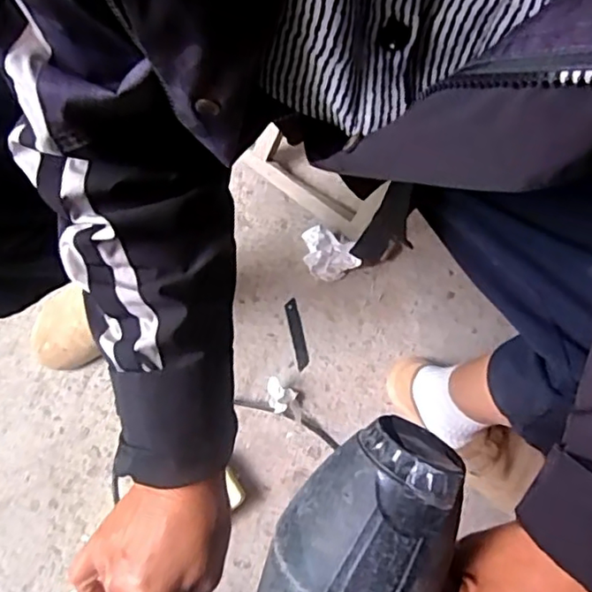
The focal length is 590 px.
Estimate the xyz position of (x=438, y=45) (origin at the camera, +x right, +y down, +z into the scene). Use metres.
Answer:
(0.065, -0.114, 0.270)

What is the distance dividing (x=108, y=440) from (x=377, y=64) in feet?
2.156

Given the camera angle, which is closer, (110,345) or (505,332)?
(110,345)

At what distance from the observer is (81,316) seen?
77.0 cm

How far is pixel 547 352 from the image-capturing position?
16.14 inches

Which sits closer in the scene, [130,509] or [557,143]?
[557,143]

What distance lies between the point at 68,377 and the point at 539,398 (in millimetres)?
596

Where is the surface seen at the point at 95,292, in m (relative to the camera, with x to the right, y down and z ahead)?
(-0.118, -0.002, 0.351)

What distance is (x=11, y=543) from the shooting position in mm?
748

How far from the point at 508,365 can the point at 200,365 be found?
0.282 meters

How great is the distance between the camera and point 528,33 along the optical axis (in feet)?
0.616

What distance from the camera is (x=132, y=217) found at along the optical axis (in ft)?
1.130

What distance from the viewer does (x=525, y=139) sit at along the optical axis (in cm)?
18.8

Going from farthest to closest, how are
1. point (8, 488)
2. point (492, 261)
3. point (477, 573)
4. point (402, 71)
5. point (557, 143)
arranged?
1. point (8, 488)
2. point (492, 261)
3. point (477, 573)
4. point (402, 71)
5. point (557, 143)

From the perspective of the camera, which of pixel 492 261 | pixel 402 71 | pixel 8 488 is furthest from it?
pixel 8 488

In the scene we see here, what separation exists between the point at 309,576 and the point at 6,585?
0.617 m

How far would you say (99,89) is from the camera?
0.274 meters

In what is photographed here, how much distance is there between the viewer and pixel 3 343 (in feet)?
2.652

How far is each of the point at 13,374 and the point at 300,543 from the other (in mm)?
633

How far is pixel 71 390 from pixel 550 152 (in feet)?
2.421

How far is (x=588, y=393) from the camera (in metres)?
0.352

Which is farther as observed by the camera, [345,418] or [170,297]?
[345,418]

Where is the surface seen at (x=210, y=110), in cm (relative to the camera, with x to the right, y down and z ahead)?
(-3.8, -8.3, 26.6)
